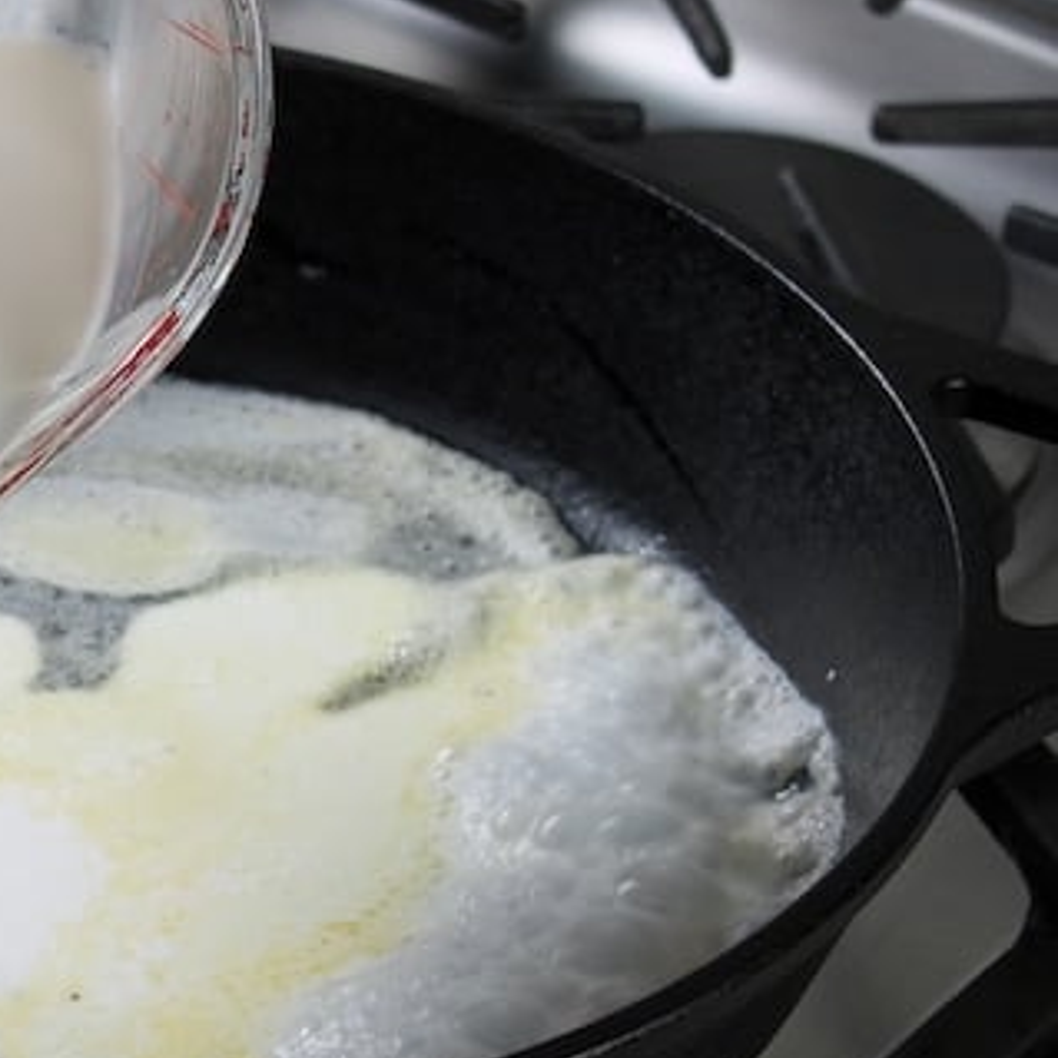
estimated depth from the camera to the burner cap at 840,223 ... 902mm
